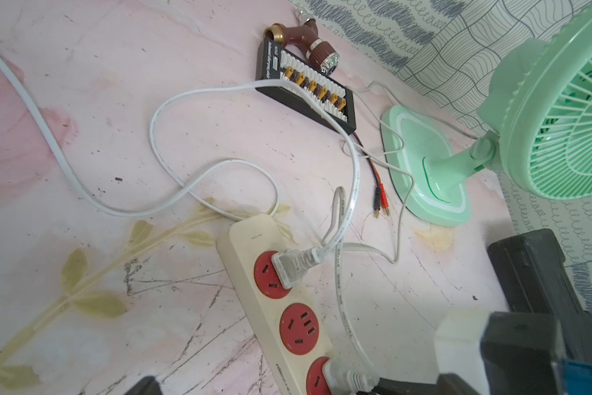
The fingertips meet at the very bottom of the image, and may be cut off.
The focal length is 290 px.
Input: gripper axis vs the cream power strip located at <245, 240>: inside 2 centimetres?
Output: No.
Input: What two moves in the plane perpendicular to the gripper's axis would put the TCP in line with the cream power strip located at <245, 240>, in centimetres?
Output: It's 4.3 centimetres left and 2.3 centimetres down in the gripper's frame.
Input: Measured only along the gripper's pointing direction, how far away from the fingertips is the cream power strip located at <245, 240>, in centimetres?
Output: 13.8 centimetres more.
